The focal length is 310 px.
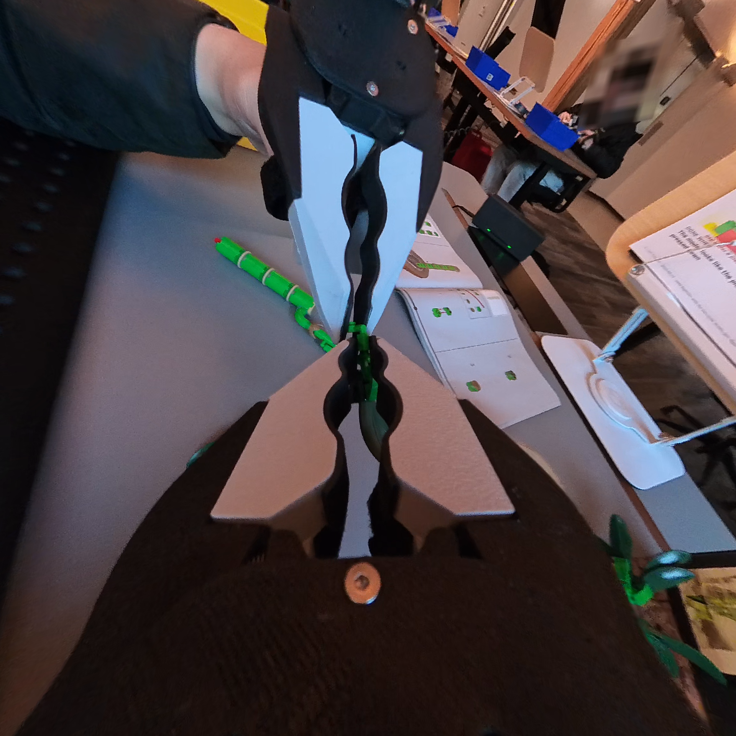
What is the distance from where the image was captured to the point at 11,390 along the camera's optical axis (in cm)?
15.3

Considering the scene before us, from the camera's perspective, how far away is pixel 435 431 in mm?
84

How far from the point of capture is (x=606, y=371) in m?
0.48

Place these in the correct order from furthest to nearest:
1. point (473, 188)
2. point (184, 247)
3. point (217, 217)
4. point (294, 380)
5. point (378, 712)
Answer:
point (473, 188) → point (217, 217) → point (184, 247) → point (294, 380) → point (378, 712)

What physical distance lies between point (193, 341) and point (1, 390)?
0.317 ft

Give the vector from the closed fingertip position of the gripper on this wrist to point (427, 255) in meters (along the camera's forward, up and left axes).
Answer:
(0.298, 0.152, -0.089)

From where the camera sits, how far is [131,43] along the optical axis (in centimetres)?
19.9

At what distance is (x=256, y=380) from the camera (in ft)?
0.76

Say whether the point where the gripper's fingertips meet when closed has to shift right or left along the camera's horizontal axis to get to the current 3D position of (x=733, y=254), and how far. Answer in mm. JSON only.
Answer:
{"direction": "right", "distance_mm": 365}

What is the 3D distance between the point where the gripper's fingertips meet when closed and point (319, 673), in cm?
12.4

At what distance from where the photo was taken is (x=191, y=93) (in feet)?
0.69

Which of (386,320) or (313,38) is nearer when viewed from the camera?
(313,38)

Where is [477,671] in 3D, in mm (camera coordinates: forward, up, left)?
(41, -41, -15)

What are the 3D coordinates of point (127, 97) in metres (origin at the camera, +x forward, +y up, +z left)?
(0.215, 0.188, 0.168)

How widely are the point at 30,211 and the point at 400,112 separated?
0.25m

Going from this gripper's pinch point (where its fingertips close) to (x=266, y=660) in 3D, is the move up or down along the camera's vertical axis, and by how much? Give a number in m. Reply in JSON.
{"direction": "down", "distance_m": 0.053}

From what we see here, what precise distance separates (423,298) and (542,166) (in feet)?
7.75

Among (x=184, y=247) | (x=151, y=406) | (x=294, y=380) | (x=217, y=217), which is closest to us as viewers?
(x=294, y=380)

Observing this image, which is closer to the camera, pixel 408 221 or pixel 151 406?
pixel 408 221

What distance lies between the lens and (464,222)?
596mm

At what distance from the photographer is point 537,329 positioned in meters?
0.48

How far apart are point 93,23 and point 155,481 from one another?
287 millimetres

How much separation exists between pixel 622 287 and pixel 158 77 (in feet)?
15.28

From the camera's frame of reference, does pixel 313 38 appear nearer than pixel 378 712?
No

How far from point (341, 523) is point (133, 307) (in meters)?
0.21

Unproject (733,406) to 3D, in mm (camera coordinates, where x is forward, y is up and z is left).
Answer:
(287, -35, -339)

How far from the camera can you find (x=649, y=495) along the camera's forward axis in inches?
14.49
